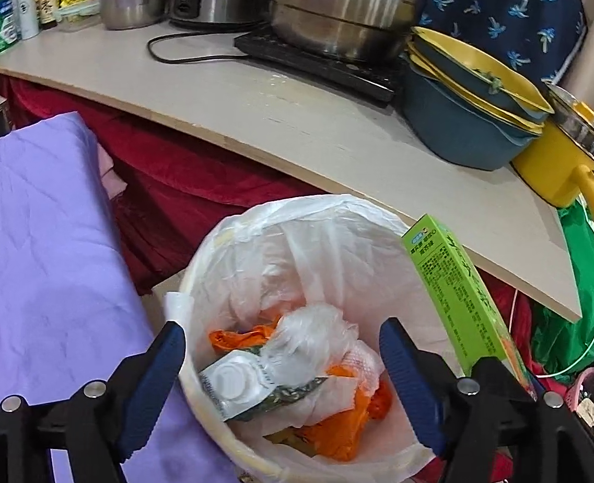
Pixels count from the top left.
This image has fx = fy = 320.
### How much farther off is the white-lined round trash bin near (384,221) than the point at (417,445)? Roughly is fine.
12 centimeters

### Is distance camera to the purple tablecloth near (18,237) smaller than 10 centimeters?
no

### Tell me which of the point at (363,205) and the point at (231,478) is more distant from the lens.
the point at (363,205)

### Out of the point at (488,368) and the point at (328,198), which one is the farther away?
the point at (328,198)

